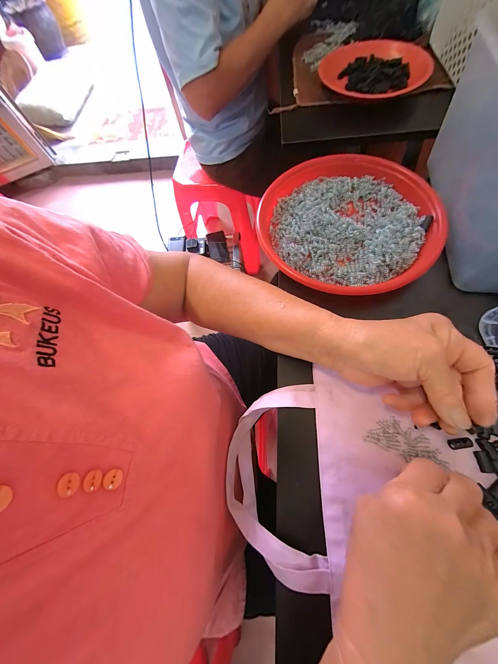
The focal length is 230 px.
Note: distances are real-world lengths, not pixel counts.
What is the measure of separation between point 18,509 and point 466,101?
0.59m

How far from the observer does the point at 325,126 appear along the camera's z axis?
1.669 ft

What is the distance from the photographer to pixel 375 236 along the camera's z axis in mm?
308

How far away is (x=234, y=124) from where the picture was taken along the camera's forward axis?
0.67m

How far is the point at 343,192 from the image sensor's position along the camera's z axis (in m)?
0.35

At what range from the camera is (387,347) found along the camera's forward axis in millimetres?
179

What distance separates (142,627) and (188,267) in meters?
0.30

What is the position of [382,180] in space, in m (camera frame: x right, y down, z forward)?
(0.204, -0.231, 0.350)

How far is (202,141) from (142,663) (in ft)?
3.18

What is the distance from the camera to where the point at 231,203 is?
3.014 feet

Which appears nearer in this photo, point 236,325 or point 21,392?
point 21,392

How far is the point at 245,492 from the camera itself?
0.836 feet

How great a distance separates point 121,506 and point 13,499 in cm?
5.9

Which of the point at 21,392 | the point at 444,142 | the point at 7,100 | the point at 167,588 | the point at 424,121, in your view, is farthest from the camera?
the point at 7,100

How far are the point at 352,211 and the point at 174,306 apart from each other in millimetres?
293

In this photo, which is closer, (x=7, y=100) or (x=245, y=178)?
(x=245, y=178)

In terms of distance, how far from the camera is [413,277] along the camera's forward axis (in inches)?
10.60

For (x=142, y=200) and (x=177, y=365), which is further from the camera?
(x=142, y=200)

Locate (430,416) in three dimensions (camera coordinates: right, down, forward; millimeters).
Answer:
(154, 72, 195)

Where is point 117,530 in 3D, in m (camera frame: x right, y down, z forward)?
(-0.084, 0.127, 0.147)

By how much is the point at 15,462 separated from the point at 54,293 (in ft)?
0.33

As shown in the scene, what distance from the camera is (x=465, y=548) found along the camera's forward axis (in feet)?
0.45

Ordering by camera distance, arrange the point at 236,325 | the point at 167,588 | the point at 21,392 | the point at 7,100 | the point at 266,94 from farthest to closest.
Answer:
the point at 7,100, the point at 266,94, the point at 236,325, the point at 167,588, the point at 21,392
